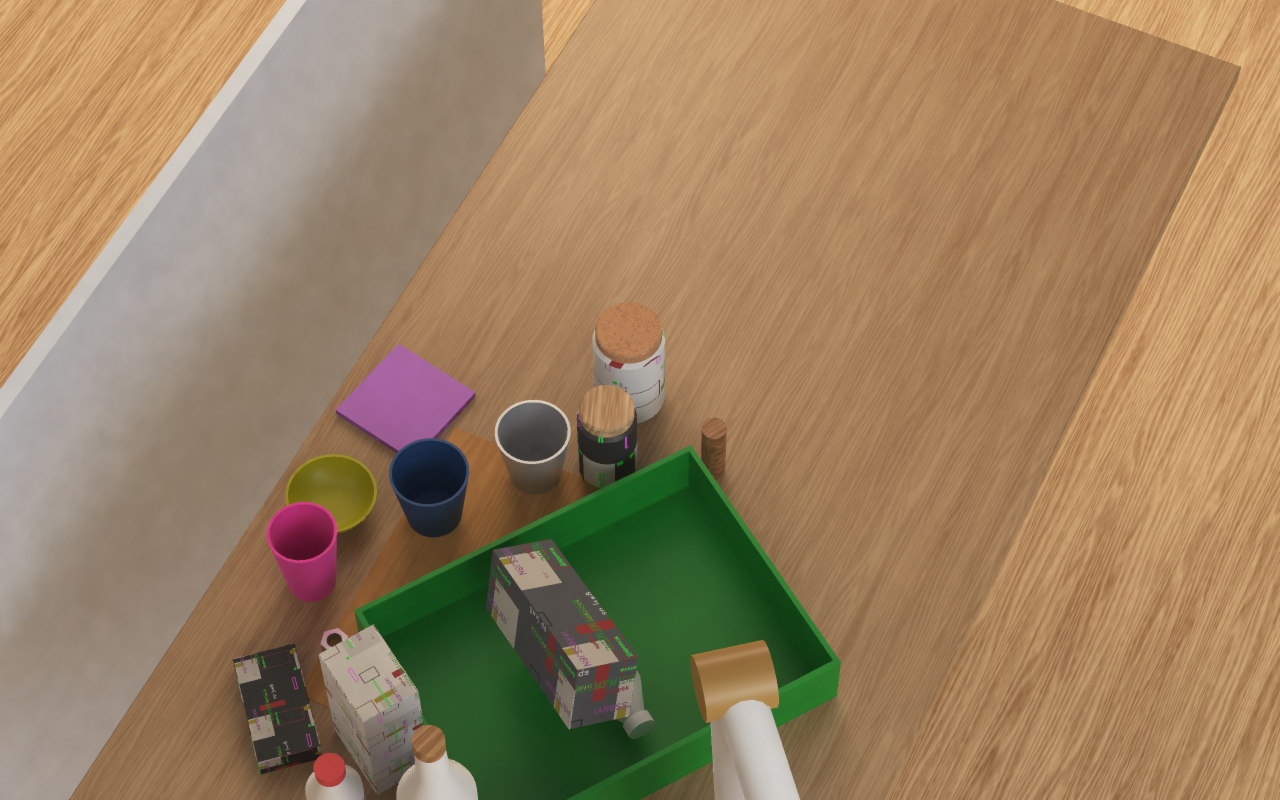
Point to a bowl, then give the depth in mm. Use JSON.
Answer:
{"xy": [335, 488], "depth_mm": 3050}

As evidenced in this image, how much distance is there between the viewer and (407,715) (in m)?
2.76

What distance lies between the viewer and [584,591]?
2.81 metres

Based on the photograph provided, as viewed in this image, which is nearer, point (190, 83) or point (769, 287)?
point (769, 287)

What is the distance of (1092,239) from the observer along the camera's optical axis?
323.2 cm

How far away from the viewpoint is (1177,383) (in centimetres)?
396.8

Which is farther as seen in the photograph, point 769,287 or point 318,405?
point 318,405

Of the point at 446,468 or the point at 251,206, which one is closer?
the point at 446,468

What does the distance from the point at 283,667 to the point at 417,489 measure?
0.26m

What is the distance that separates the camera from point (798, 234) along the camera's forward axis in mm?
3238

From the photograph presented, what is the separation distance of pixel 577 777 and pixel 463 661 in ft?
0.59

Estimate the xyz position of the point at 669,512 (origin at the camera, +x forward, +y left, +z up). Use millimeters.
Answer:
(3031, -32, -121)

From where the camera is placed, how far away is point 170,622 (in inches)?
138.94

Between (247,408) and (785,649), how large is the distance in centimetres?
88.3

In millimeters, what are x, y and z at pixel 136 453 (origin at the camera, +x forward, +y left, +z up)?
(3238, 579, -61)

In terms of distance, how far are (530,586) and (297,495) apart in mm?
352

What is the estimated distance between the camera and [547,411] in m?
3.02

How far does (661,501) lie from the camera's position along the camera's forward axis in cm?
303.9
